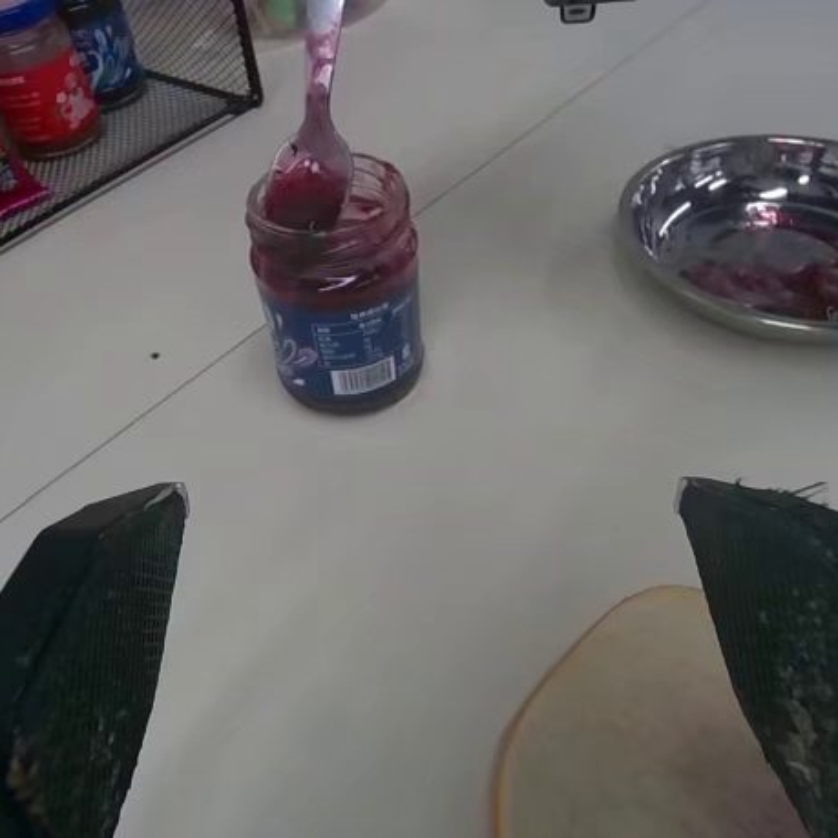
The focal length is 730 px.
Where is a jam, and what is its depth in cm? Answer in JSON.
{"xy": [335, 272], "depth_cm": 22.8}
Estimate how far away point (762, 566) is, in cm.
8.1
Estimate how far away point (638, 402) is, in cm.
26.6
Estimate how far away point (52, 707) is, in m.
0.062
